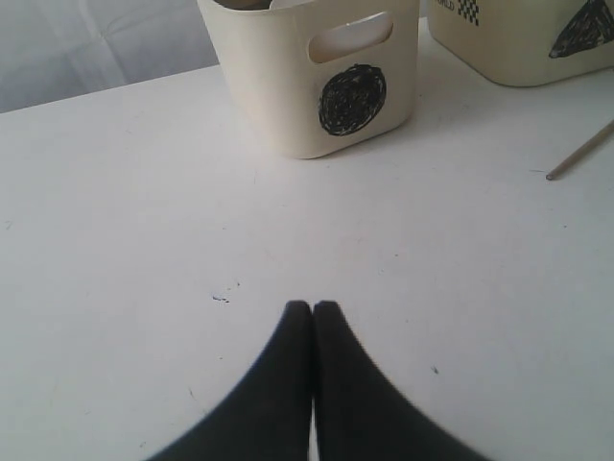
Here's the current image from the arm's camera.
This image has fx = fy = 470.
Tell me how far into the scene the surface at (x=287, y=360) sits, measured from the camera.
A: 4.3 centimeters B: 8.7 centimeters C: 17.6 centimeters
B

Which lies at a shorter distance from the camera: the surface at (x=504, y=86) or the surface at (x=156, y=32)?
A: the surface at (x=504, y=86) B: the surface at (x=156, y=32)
A

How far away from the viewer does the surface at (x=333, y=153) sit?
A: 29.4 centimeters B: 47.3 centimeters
B

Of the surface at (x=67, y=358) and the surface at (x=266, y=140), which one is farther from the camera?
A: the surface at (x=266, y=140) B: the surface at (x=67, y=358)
A

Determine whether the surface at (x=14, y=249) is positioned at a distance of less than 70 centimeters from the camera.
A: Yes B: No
A

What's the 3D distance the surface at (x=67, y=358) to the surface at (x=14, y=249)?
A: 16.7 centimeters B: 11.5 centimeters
A

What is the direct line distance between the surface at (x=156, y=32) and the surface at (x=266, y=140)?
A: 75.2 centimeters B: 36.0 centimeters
B

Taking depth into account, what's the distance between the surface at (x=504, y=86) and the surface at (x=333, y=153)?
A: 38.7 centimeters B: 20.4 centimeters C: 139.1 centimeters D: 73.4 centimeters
B

